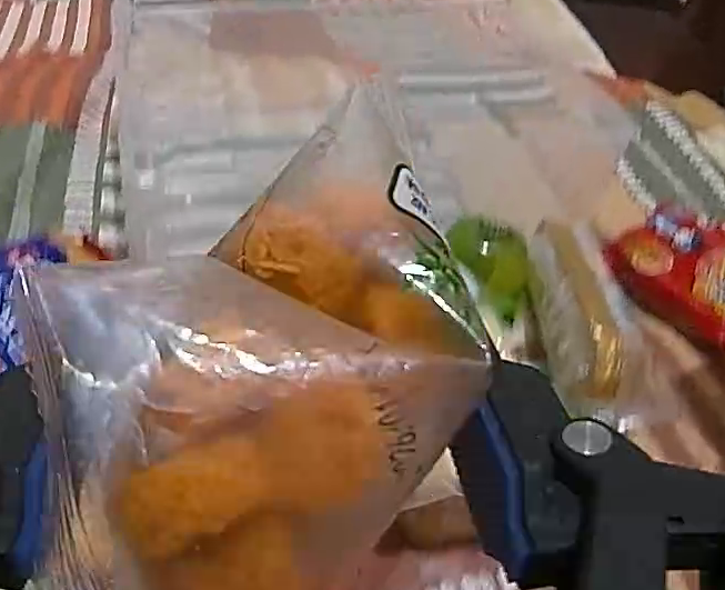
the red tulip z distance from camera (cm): not in frame
red cracker pack visible: yes
camera-to-spot at column 315, row 266 distance (cm): 10.2
shallower of the spot at column 253, row 387 and the spot at column 657, row 256: spot at column 253, row 387
